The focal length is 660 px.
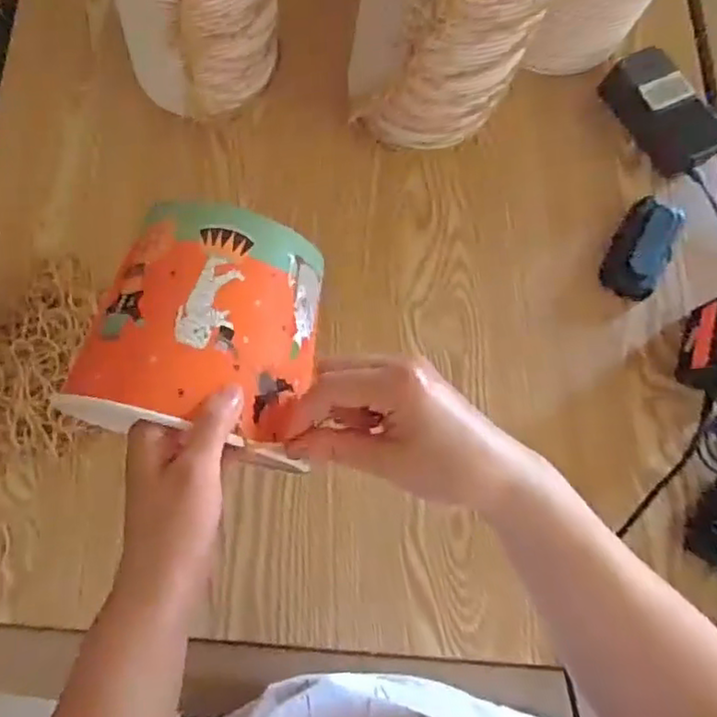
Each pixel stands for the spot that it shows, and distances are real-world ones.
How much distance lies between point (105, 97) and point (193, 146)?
0.12 meters

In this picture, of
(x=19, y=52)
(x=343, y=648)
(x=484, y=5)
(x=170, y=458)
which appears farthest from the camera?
(x=19, y=52)

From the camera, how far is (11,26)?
691 mm

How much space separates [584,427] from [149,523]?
0.47m

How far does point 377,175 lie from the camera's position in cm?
70.6

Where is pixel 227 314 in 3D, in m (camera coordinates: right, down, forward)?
(-0.075, -0.026, 0.365)

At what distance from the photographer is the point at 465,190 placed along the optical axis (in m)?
0.72

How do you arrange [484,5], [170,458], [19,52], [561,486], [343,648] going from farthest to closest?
[19,52] > [343,648] > [484,5] > [561,486] > [170,458]

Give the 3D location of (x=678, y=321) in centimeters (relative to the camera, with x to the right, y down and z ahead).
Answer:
(30.5, -4.4, 71.7)

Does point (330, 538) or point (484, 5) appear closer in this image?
point (484, 5)

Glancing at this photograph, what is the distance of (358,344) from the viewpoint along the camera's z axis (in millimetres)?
668

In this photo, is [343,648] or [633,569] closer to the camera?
[633,569]

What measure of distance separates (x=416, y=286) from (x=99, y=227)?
0.33 meters

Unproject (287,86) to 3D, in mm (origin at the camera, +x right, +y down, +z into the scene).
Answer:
(-81, -308, 713)

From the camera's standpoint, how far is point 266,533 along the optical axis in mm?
628

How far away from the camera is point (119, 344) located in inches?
14.02

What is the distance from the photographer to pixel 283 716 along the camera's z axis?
0.43 meters

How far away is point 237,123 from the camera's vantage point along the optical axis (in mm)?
702

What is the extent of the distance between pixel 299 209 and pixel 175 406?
15.63 inches

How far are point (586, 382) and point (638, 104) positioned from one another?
31.3 centimetres

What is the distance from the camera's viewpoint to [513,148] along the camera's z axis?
738 mm

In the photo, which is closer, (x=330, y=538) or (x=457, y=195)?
(x=330, y=538)

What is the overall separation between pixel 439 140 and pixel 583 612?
49.8cm
